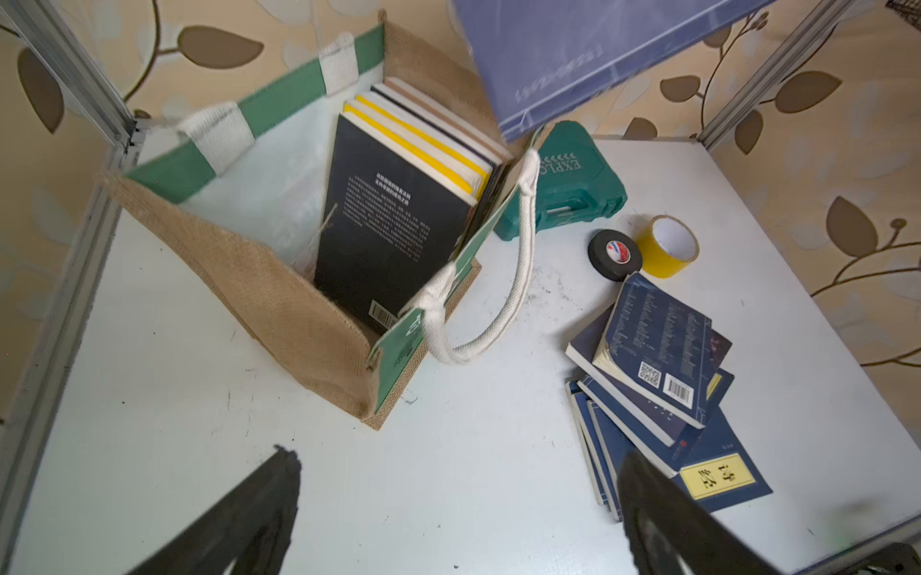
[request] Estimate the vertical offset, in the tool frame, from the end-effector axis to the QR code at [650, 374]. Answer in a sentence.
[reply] In the end effector's frame, the vertical correction needed to align with the QR code at [650, 374] is 17.6cm down.
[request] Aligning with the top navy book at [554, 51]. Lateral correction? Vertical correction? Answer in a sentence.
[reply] The lateral and vertical move bringing the gripper in line with the top navy book at [554, 51] is 5.4cm to the right and 11.7cm up.
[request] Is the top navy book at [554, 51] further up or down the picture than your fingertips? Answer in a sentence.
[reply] The top navy book at [554, 51] is further up in the picture.
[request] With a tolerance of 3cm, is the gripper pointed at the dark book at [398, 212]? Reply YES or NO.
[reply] NO
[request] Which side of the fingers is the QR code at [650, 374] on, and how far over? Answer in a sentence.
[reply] Seen from the wrist camera, the QR code at [650, 374] is offset from the fingertips by 23.2cm to the right.
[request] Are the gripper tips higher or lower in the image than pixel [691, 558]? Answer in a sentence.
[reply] In the image, the gripper tips appear higher than pixel [691, 558].
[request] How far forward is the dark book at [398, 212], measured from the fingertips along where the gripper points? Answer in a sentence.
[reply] Measured along the approach axis, the fingertips are short of the dark book at [398, 212] by 23.9cm.
